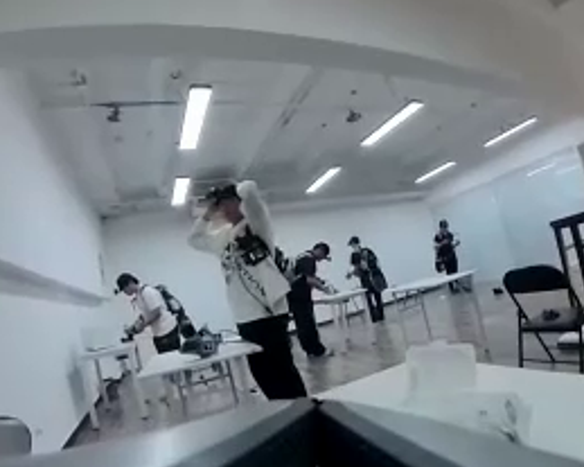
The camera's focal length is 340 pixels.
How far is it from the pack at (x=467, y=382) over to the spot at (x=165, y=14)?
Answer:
1.54 m.
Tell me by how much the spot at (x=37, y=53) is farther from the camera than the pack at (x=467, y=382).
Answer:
0.79 m.
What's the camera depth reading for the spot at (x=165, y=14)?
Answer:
1.21 m.
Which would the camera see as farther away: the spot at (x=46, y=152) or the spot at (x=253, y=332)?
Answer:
The spot at (x=46, y=152).
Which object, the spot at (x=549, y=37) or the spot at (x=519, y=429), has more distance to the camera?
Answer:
The spot at (x=549, y=37).
